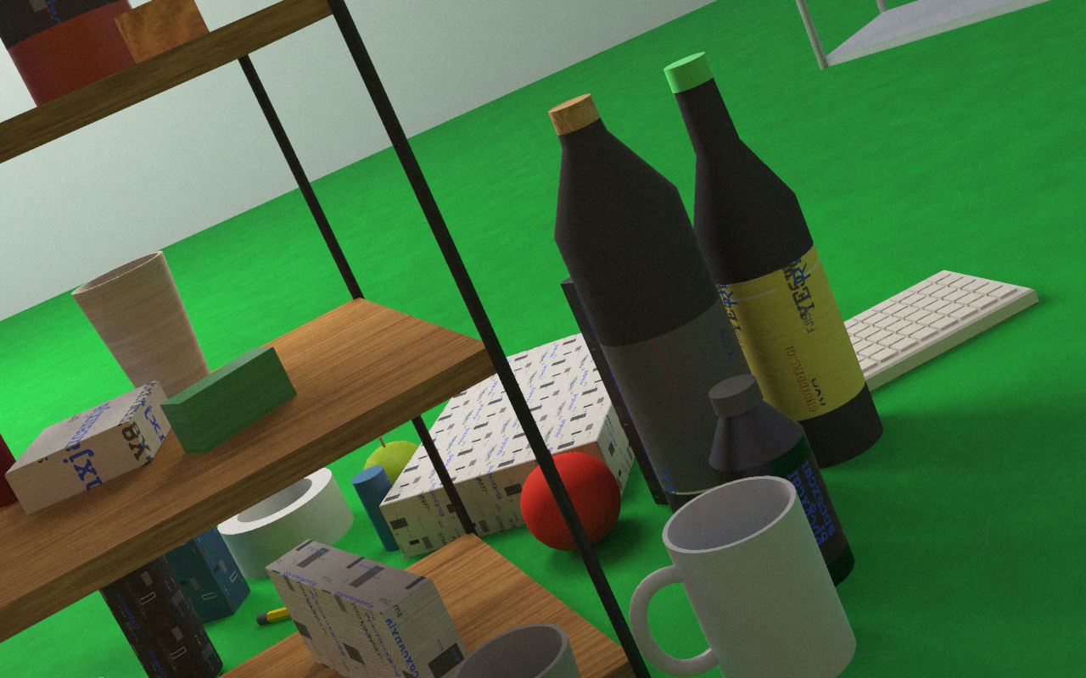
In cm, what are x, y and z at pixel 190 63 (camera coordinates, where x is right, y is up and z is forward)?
(-17.5, 13.6, 67.5)

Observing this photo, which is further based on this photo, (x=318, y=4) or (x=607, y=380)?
(x=607, y=380)

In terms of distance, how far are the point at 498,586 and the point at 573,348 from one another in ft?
1.237

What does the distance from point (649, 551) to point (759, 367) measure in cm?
15.2

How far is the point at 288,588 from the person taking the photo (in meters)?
0.938

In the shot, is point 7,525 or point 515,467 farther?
point 515,467

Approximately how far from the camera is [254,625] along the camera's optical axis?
3.726 feet

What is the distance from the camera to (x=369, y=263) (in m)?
2.517

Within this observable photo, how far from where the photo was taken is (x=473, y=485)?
1.093 metres

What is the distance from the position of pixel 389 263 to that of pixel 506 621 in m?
1.572

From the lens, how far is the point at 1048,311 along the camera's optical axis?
1064mm

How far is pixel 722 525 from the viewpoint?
30.77 inches

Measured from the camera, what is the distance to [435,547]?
1.122m

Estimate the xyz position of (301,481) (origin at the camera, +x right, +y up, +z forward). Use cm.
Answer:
(-22.9, -13.5, 129.2)

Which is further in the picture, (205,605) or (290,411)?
(205,605)

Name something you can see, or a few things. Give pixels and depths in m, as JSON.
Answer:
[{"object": "box", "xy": [91, 448], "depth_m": 0.813}, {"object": "mug", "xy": [749, 586], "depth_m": 0.712}]

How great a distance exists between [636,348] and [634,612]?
0.209 m

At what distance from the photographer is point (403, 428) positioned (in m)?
1.476
